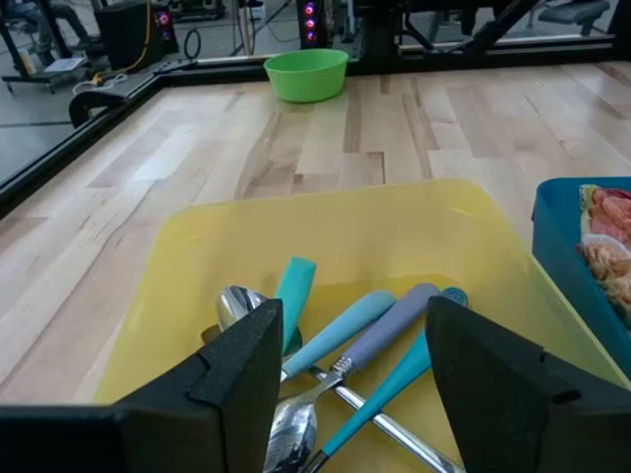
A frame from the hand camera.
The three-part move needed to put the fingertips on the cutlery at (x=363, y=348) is 1 inch right, 3 inches down and 4 inches forward.
